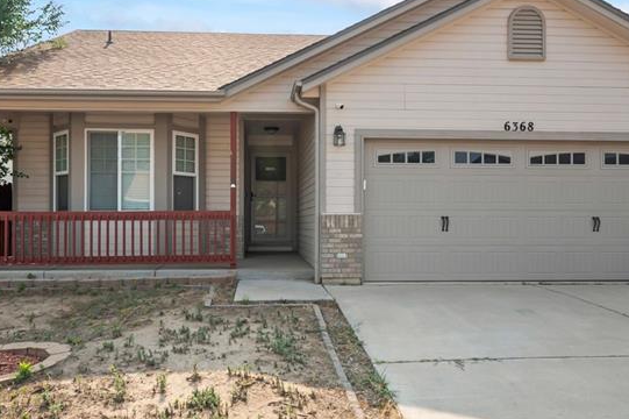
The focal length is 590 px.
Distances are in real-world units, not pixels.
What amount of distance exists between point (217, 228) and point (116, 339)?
459cm

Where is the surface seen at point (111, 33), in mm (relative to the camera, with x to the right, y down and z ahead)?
(-4751, -4094, 13690)

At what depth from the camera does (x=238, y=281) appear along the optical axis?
30.8 ft

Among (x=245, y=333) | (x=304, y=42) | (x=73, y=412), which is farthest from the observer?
(x=304, y=42)

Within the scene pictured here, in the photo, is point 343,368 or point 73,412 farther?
point 343,368

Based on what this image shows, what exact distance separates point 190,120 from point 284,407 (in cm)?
795

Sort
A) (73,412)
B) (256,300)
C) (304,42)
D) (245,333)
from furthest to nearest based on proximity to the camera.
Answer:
(304,42)
(256,300)
(245,333)
(73,412)

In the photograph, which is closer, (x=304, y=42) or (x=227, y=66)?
(x=227, y=66)

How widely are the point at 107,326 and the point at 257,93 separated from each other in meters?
4.93

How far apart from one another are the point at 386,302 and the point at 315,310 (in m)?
1.12

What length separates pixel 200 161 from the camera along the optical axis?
1134 centimetres

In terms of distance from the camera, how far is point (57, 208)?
35.4 feet

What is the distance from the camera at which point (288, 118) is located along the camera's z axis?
11493mm

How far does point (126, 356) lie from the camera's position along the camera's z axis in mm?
5204

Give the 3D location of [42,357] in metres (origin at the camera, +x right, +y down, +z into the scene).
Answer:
(-2.44, 1.33, 5.18)

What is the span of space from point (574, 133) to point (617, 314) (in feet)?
11.6

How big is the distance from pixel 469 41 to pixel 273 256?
5.95 m

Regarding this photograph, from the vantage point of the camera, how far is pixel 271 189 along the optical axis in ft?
45.3

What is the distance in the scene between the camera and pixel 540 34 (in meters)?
9.66

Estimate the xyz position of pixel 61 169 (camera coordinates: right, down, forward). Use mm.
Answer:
(-4709, -741, 10812)

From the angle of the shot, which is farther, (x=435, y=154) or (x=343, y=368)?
(x=435, y=154)

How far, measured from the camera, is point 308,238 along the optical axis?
38.1 feet

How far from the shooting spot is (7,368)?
15.9ft
